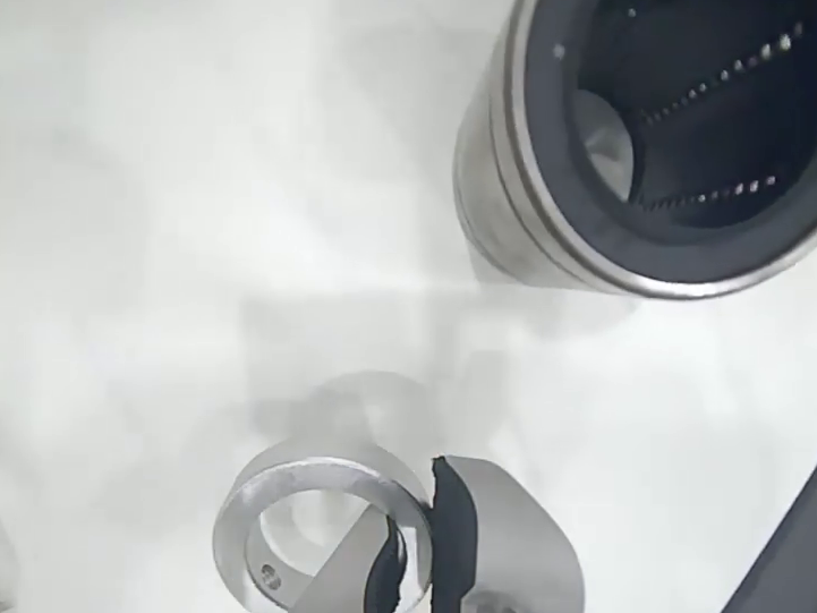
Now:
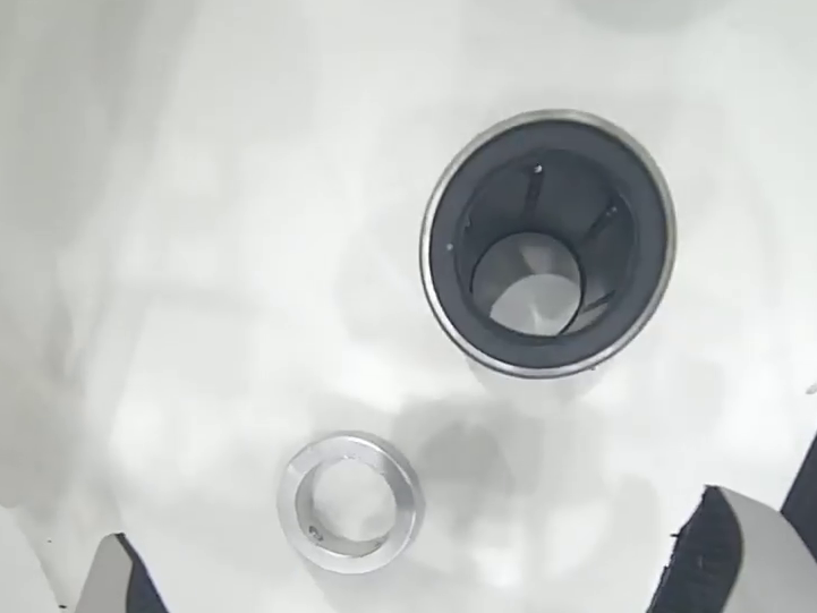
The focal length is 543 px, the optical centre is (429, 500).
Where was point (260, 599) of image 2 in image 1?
[180, 577]
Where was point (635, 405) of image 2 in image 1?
[677, 341]
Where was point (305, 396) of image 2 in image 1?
[242, 303]
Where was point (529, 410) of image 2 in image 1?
[549, 341]
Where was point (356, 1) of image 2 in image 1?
out of view
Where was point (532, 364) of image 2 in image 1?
[660, 277]
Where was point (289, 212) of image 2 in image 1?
[221, 18]
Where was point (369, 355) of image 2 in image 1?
[338, 249]
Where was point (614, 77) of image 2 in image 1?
out of view
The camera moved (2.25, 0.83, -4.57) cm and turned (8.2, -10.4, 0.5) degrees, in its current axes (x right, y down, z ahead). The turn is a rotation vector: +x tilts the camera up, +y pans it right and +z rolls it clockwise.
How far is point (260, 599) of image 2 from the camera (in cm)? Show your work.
Same point in image 1: (180, 577)
Lens distortion: small
Without the rotation = (180, 577) rotated by (-8.2, 10.4, -0.5) degrees = (287, 653)
Shift in y = 653 − 599 = 54 px
Pixels from centre = 653 − 500 = 153 px
Depth = (focal length × move down − pixels from centre × move ahead) / shift = (543 × 0.83 − 153 × (-4.57)) / 54 = (450.69 − (-699.21)) / 54 = 1149.9 / 54 = 21.3 cm
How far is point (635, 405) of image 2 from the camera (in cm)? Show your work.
Same point in image 1: (677, 341)
Lens distortion: small
Without the rotation = (677, 341) rotated by (-8.2, 10.4, -0.5) degrees = (796, 408)
Shift in x = 796 − 635 = 161 px
Pixels from centre = 796 − 429 = 367 px
Depth = (focal length × move right − pixels from centre × move ahead) / shift = (543 × 2.25 − 367 × (-4.57)) / 161 = (1221.75 − (-1677.19)) / 161 = 2898.94 / 161 = 18.0 cm
